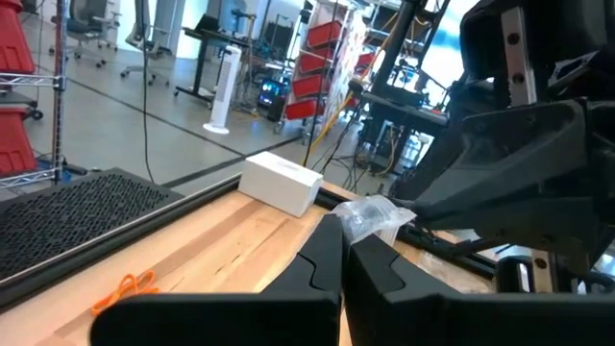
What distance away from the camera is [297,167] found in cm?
72.1

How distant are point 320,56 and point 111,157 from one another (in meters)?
2.41

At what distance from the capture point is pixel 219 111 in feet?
10.78

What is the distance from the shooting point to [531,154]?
0.13 meters

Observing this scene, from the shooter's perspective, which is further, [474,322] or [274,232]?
[274,232]

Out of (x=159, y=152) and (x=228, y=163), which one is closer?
(x=159, y=152)

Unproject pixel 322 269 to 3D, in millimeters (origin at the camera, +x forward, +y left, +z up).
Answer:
(66, -3, -20)

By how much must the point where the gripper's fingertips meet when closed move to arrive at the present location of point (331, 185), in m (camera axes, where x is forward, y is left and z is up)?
(0.760, -0.049, -0.009)

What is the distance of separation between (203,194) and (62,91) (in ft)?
2.59

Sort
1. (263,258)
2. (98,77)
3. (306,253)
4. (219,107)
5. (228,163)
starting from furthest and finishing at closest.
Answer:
(98,77)
(219,107)
(228,163)
(263,258)
(306,253)

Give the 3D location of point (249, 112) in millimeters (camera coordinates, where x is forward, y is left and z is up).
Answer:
(4423, 860, 893)

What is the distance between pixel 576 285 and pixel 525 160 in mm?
90

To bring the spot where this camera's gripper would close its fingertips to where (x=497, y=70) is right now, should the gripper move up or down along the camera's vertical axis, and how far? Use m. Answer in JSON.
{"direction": "up", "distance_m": 0.079}

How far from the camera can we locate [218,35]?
3691 millimetres

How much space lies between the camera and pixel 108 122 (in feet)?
8.85

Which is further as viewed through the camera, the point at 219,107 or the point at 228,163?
the point at 219,107

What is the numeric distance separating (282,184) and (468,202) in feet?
1.81

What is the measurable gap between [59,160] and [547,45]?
1376mm

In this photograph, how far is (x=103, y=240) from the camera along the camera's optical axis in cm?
40.8

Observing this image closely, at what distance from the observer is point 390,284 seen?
0.06 m

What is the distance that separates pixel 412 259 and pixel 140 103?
3.66 metres

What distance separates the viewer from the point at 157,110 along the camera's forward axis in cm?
344.1

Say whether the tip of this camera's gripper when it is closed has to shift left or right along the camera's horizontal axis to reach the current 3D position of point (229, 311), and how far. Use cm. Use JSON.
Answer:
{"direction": "left", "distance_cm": 1.9}

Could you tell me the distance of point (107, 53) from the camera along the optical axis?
462.5cm

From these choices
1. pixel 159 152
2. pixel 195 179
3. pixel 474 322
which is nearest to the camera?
pixel 474 322

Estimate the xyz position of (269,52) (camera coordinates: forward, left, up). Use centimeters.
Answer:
(439.8, 57.2, 174.8)

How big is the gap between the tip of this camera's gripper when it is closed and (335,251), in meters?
0.03
